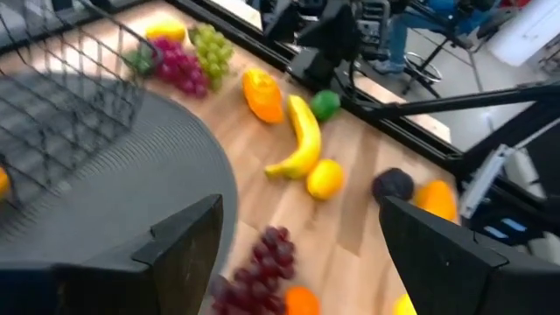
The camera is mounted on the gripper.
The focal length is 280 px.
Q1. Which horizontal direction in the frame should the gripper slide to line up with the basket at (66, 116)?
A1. left

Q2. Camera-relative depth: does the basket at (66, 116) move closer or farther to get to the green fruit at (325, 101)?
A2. farther

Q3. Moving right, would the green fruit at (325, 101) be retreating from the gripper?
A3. yes

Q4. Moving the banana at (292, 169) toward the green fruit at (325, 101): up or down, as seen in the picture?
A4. up

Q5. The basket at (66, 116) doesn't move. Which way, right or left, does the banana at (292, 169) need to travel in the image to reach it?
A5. left

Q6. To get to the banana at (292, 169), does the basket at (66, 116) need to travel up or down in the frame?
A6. down

